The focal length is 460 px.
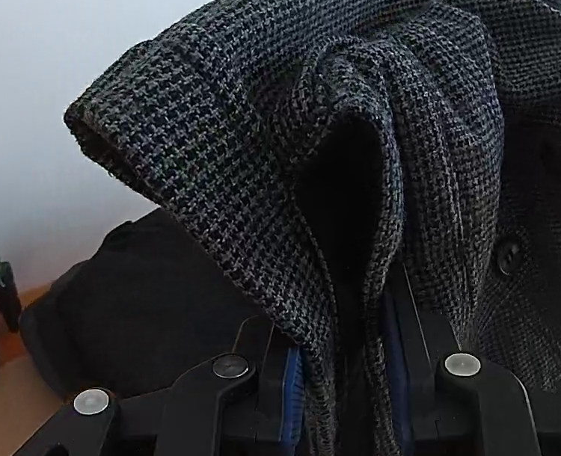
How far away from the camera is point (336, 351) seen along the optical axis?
0.349 ft

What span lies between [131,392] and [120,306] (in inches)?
2.93

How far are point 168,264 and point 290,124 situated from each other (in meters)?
0.279

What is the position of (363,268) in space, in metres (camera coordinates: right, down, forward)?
(0.020, 0.010, 0.110)

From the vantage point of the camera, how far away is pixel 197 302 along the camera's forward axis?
331 millimetres

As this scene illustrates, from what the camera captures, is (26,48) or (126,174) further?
(26,48)

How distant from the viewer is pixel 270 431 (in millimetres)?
74

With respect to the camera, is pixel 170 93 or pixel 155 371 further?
pixel 155 371

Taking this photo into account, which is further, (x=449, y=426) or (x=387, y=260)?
(x=387, y=260)

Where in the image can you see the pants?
(355, 81)

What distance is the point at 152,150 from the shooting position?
7.8cm

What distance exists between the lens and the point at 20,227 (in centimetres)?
40.4

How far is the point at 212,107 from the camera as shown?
0.085 metres

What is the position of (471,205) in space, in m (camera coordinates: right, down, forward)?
(0.050, -0.005, 0.115)

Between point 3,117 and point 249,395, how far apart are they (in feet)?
1.216

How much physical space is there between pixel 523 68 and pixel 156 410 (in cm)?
16.3

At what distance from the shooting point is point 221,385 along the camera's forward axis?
81 millimetres

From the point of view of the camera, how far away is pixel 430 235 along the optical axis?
0.110 meters
